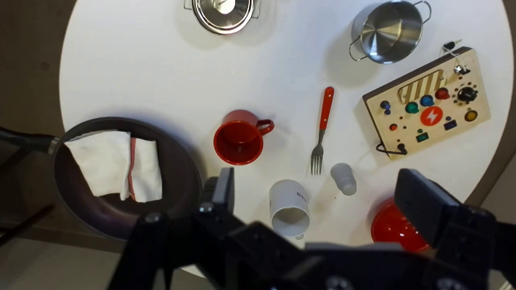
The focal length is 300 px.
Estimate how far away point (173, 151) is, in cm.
63.4
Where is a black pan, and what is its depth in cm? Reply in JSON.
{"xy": [177, 177], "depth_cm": 66.6}
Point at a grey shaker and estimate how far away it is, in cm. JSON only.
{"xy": [343, 178], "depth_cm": 61.7}
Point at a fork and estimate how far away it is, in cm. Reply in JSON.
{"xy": [322, 121], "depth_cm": 59.2}
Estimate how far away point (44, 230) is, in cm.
189.5
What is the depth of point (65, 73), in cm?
57.4
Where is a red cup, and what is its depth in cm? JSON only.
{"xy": [238, 140], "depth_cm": 62.2}
